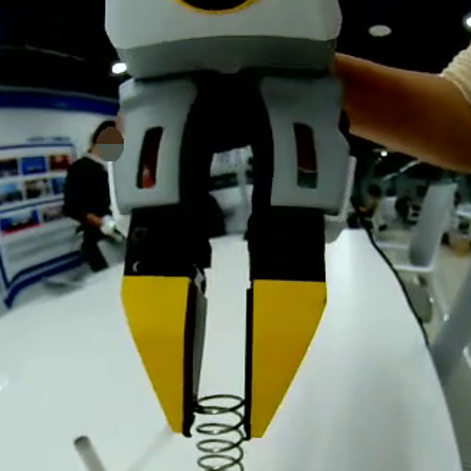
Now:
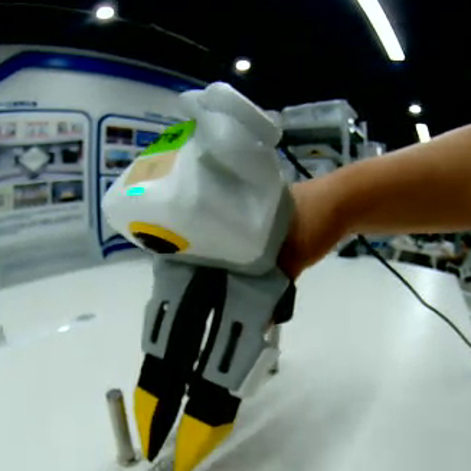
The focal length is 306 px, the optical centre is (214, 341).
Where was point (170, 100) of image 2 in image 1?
[51, 119]
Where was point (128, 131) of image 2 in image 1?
[13, 162]
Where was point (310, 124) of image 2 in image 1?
hidden
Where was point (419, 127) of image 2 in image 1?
hidden
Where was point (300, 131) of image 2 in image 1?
hidden
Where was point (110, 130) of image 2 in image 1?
out of view
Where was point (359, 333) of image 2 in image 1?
hidden
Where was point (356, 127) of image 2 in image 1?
hidden
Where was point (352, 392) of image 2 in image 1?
[275, 422]
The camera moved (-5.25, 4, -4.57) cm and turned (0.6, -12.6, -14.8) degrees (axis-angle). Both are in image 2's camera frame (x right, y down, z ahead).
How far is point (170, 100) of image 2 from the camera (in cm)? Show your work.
Same point in image 1: (51, 119)
Lens distortion: too large to triangulate
Estimated depth ≈ 214.1 cm
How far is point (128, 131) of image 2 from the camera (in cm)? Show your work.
Same point in image 1: (13, 162)
Lens distortion: too large to triangulate
Estimated depth ≈ 199.9 cm
